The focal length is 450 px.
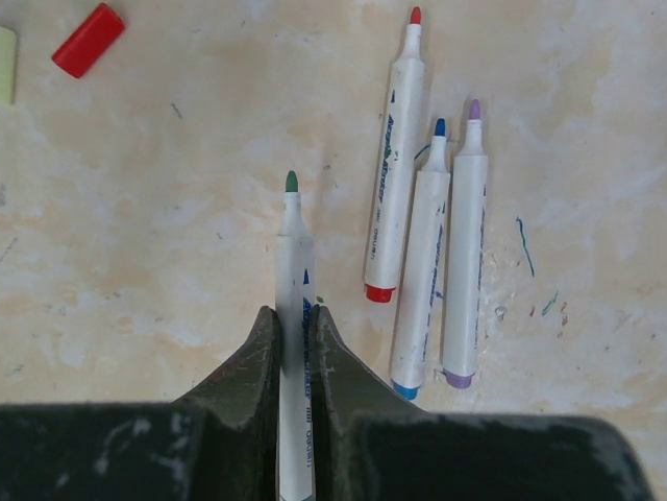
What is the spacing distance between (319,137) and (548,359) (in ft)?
0.429

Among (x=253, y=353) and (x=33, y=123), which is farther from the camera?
(x=33, y=123)

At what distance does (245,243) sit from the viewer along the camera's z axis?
189 millimetres

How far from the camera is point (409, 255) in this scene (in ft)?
0.587

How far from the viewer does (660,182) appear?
176 mm

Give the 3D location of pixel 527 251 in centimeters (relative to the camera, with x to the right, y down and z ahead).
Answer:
(7.7, 0.0, 18.3)

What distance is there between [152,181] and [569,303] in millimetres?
179

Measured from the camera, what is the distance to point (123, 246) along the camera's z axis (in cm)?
19.3

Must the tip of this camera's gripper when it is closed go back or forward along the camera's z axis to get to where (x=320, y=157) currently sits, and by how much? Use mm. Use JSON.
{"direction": "forward", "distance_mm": 34}

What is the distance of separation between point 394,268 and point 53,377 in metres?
0.166

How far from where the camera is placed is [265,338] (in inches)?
4.30

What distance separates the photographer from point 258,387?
0.082 m

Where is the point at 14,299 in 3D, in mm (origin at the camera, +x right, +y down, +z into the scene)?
(-148, 22, 199)

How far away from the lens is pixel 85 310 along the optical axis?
7.80 inches

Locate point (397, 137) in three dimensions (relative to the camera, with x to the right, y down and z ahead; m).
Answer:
(0.024, -0.042, 0.170)

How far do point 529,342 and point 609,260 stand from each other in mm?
45

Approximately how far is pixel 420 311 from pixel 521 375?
53 mm

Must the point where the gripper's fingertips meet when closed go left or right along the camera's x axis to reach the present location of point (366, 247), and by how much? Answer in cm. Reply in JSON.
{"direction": "right", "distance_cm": 2.5}

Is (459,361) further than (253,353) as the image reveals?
Yes

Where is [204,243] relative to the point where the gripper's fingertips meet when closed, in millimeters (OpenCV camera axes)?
(-44, -24, 42)

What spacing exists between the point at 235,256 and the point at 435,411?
10.8 cm

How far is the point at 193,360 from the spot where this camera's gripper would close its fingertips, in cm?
7.7

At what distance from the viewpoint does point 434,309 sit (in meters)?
0.189

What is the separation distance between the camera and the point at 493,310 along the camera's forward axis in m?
0.187

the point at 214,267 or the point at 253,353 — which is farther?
the point at 214,267
